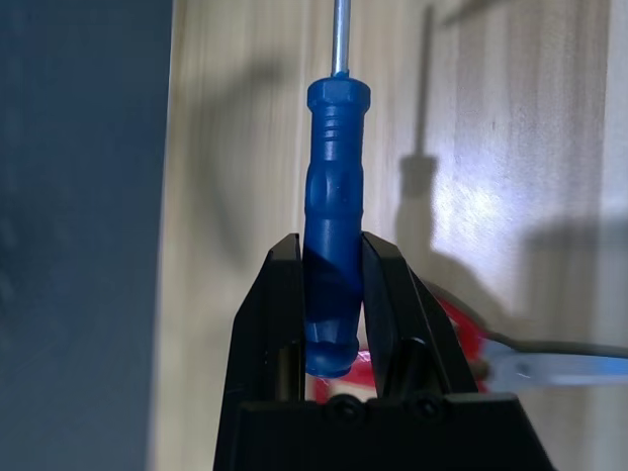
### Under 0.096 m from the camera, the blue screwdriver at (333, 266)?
no

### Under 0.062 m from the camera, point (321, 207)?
no

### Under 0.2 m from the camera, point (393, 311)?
yes

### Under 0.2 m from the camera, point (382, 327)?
yes

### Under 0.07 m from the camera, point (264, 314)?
no

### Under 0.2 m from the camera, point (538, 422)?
yes

